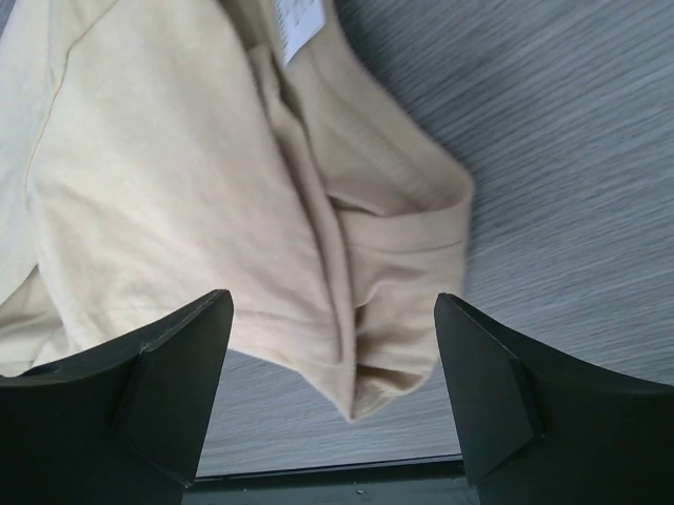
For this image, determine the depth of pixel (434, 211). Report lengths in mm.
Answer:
It's roughly 170 millimeters from the lens.
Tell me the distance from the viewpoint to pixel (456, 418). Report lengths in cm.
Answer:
That's 12.3 centimeters.
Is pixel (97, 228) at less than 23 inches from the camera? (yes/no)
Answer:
Yes.
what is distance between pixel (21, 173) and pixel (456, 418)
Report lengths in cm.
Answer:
approx 28.3 centimeters
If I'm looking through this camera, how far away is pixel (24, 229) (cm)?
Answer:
27.8 centimeters, roughly.
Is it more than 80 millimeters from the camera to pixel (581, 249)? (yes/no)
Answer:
Yes.
